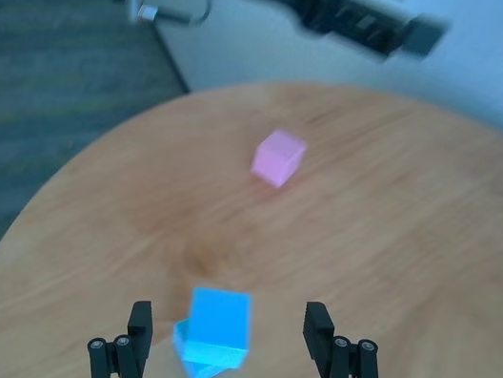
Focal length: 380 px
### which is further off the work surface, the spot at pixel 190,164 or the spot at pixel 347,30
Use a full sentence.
The one that's higher is the spot at pixel 347,30.

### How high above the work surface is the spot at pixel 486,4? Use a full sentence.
Measured up from the work surface, the spot at pixel 486,4 is at 72 mm.

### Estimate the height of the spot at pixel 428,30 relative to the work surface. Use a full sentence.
Relative to the work surface, the height of the spot at pixel 428,30 is 153 mm.

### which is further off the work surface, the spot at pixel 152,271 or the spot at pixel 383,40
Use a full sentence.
The one that's higher is the spot at pixel 383,40.

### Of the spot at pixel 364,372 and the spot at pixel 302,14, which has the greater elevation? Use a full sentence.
The one that's higher is the spot at pixel 302,14.

